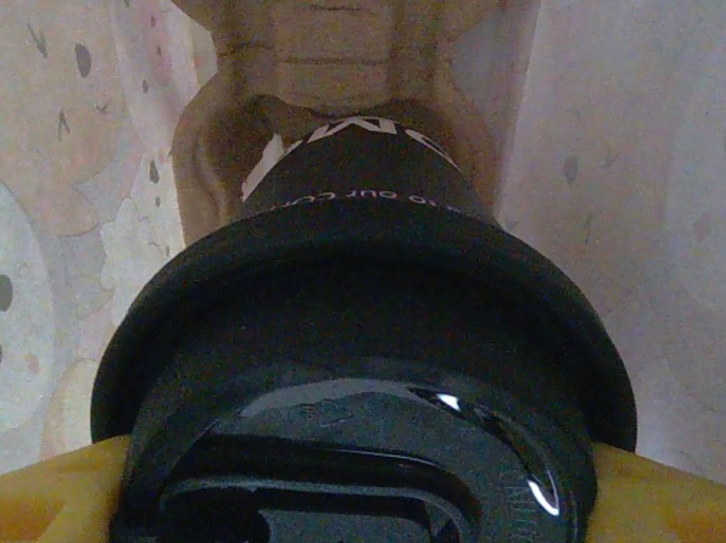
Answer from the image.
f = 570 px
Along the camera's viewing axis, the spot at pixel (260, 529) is 75mm out.
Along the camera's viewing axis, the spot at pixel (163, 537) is 72mm out.
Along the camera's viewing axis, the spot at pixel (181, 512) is 72mm out.
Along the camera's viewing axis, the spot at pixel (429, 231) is 74mm out.
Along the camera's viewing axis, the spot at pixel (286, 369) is 64mm out.
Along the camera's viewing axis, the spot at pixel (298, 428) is 69mm out.
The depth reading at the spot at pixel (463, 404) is 67mm.
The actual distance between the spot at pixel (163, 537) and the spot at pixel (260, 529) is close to 13mm.
